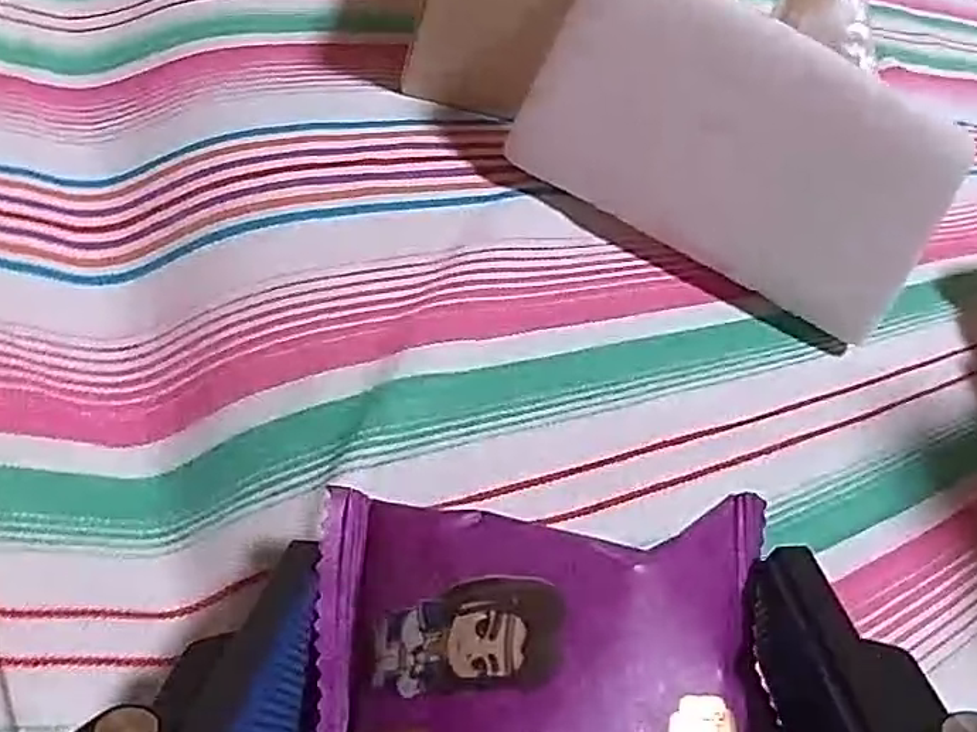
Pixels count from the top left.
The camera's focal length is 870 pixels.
Ranked by vertical place in the image, with rank 1 nearest the top edge, which of the purple snack packet seen at (547,690) or the pale sponge block seen at (688,115) has the lower-numbered rank? -> the pale sponge block
If this photo were rotated a quarter turn clockwise, which part would the pale sponge block seen at (688,115) end up in, top or bottom? -> bottom
